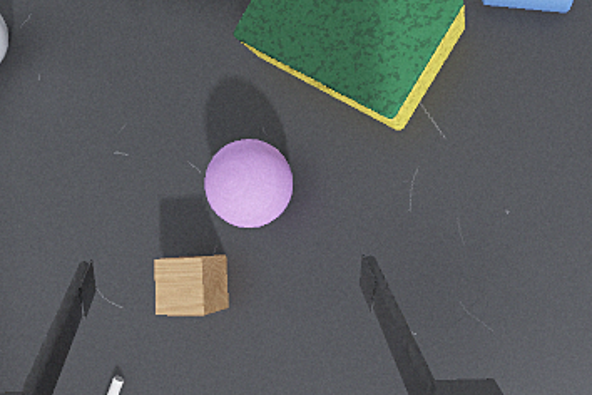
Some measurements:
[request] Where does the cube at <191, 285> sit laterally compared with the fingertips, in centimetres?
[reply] 1.8 centimetres to the left
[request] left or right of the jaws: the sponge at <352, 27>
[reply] right
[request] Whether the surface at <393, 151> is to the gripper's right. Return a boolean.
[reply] true
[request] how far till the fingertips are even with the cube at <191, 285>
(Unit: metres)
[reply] 0.071 metres
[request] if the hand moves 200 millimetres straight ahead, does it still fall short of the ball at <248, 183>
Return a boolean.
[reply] false
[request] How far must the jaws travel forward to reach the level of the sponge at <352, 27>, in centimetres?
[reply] 9.2 centimetres
